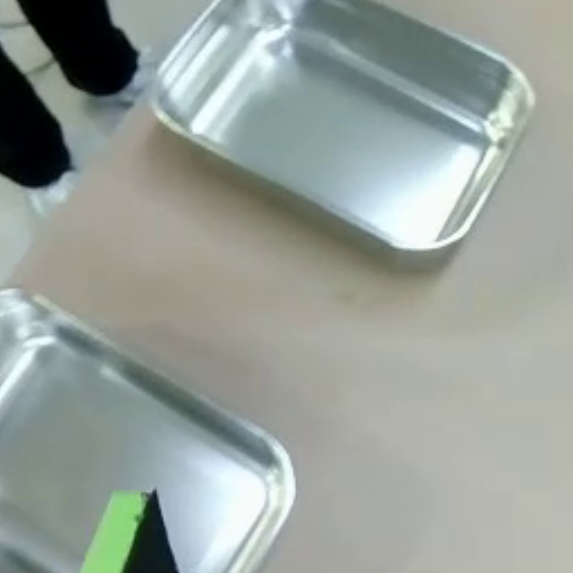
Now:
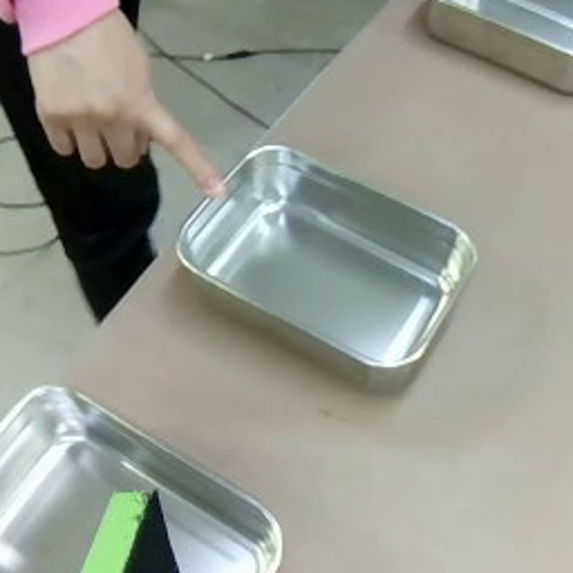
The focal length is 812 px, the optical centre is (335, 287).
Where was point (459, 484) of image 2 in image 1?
[510, 386]
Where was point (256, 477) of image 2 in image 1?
[262, 382]
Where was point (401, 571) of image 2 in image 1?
[439, 497]
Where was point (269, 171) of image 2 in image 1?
out of view
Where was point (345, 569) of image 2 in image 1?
[372, 496]
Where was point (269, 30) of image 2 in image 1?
out of view
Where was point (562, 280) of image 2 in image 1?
out of view
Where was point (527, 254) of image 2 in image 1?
out of view
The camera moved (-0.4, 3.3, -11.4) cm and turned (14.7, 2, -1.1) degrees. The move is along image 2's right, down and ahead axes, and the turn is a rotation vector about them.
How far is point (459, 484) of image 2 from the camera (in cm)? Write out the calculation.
Match in image 1: (510, 386)
Lens distortion: small
With the camera's turn undone = (510, 386) rotated by (-14.7, -2, 1.1) degrees = (487, 611)
Disparity in y = 611 - 484 = 127 px
Pixels from centre = 611 - 287 = 324 px
Depth = (focal length * move down - pixels from centre * move ahead) / disparity = (812 * 3.3 - 324 * (-11.4)) / 127 = (2679.6 - (-3693.6)) / 127 = 6373.2 / 127 = 50.2 cm
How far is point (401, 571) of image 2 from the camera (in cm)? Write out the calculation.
Match in image 1: (439, 497)
Lens distortion: too large to triangulate
Depth by eye ≈ 47.8 cm
